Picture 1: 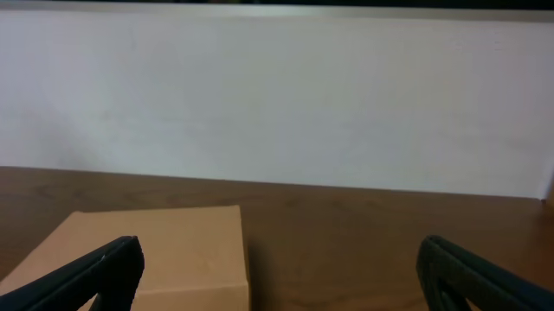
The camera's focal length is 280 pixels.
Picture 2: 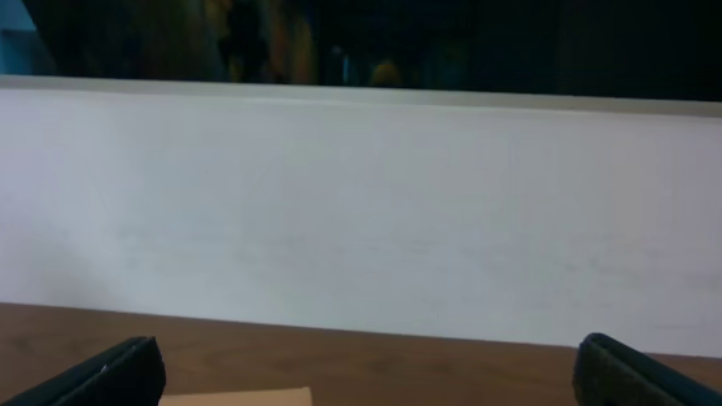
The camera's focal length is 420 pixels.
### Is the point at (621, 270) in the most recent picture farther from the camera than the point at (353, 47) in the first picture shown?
yep

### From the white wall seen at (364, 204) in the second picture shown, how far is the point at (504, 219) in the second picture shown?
20.8 cm

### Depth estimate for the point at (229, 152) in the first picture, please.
63.5 cm

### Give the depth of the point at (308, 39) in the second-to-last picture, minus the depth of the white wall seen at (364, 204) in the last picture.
-8.4 cm

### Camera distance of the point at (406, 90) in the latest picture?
59.2 cm

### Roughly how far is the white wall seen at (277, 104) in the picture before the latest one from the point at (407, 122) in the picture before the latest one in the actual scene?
27.6 cm

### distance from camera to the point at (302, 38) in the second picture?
61.3 cm

